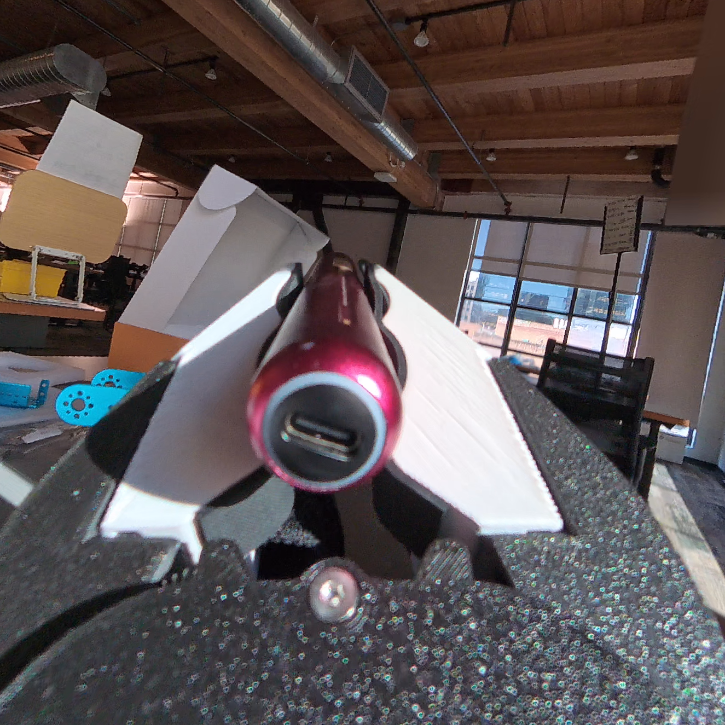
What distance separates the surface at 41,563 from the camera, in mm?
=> 60 mm
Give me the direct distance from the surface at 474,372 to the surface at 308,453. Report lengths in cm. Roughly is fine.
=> 4 cm
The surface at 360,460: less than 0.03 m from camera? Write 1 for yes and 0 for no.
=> 0
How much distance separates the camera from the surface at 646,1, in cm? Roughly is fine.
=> 282 cm
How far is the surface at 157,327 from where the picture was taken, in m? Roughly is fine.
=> 0.63 m
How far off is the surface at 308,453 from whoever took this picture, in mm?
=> 71 mm
